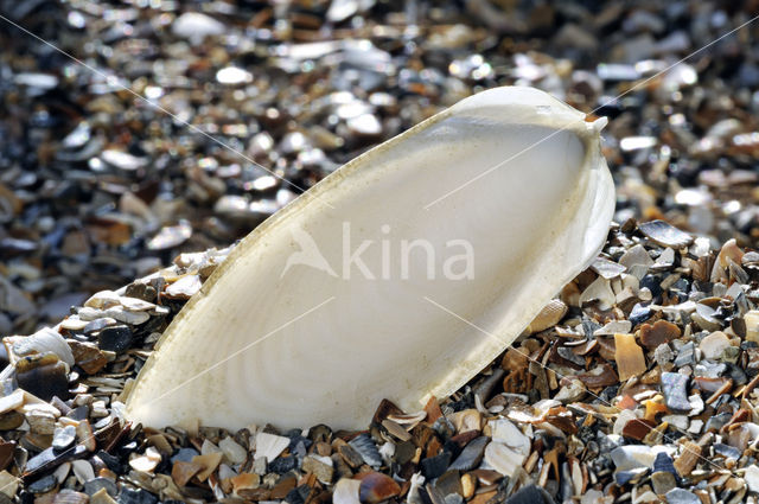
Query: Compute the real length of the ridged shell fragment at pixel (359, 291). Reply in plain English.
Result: My estimate is 6.0 cm.
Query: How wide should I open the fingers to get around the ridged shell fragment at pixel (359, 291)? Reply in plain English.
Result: Roughly 2.7 cm.
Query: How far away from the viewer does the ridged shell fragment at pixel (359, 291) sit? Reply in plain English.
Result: Around 17.6 cm.
